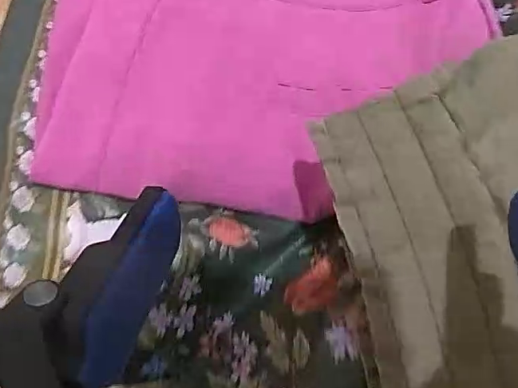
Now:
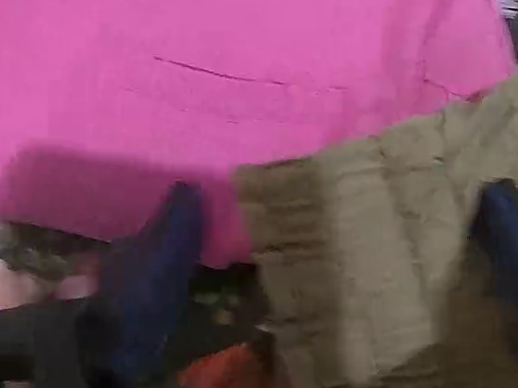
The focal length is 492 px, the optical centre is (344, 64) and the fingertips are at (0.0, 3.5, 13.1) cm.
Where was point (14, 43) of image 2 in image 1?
[157, 78]
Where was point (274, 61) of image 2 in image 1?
[340, 75]
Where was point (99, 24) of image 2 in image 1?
[214, 61]
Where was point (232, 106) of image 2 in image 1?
[312, 108]
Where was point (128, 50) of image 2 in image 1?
[235, 78]
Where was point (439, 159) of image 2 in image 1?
[437, 94]
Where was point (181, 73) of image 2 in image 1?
[274, 89]
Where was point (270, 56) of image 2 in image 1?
[336, 72]
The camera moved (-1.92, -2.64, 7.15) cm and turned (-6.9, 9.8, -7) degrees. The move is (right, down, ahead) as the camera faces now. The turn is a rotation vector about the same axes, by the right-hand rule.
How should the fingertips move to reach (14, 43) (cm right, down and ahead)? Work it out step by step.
Match in image 1: (157, 78)
Lens distortion: large, but it has little effect on this depth
With the camera's turn undone = (157, 78) rotated by (6.9, -9.8, 7) degrees = (55, -13)
Disparity in y = -13 - 43 = -56 px
Pixels from centre = -13 - 64 = -77 px
Depth = (focal length * move down - pixels from centre * move ahead) / disparity = (492 * (-2.64) - (-77) * 7.15) / (-56) = (-1298.88 - (-550.55)) / (-56) = -748.33 / (-56) = 13.4 cm
Right of the camera: about -10.8 cm
Down from the camera: about -0.7 cm
From the fingertips = (right, down, depth) - fingertips = (-10.8, -0.7, 13.4) - (0.0, 3.5, 13.1) = (-10.8, -4.2, 0.3) cm
Would the fingertips close on that exact spot? no
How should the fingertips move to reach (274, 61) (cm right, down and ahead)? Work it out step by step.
Match in image 1: (340, 75)
Lens distortion: small
With the camera's turn undone = (340, 75) rotated by (6.9, -9.8, 7) degrees = (257, 9)
Disparity in y = 9 - 61 = -52 px
Pixels from centre = 9 - 64 = -55 px
Depth = (focal length * move down - pixels from centre * move ahead) / disparity = (492 * (-2.64) - (-55) * 7.15) / (-52) = (-1298.88 - (-393.25)) / (-52) = -905.63 / (-52) = 17.4 cm
Right of the camera = (x - centre x) * depth / focal length = (274 - 344) * 17.4 / 492 = -2.5 cm
Down from the camera = (y - centre y) * depth / focal length = (61 - 64) * 17.4 / 492 = -0.1 cm
From the fingertips = (right, down, depth) - fingertips = (-2.5, -0.1, 17.4) - (0.0, 3.5, 13.1) = (-2.5, -3.6, 4.3) cm
Would the fingertips close on that exact spot? no
